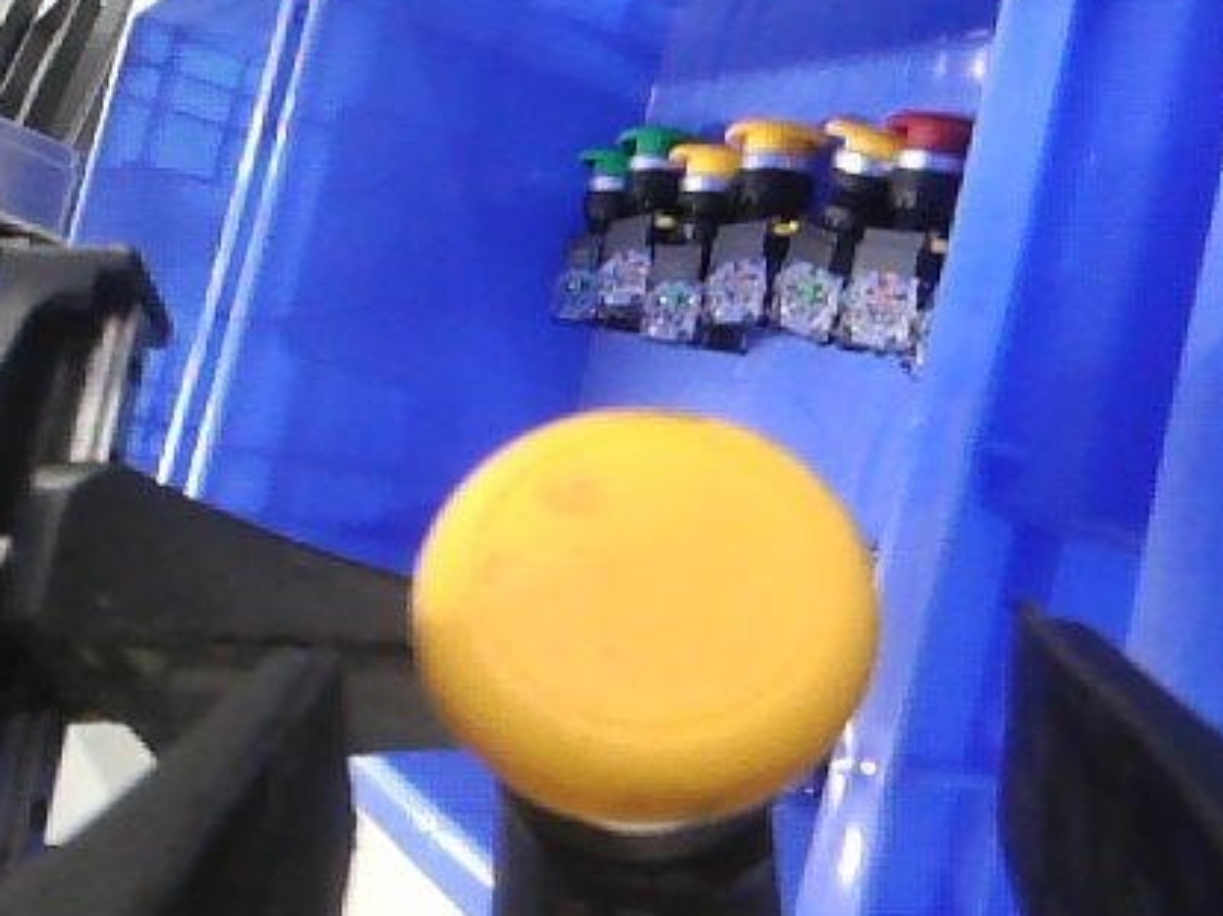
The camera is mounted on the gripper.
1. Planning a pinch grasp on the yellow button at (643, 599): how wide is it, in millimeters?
32
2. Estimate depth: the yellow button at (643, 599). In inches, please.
4
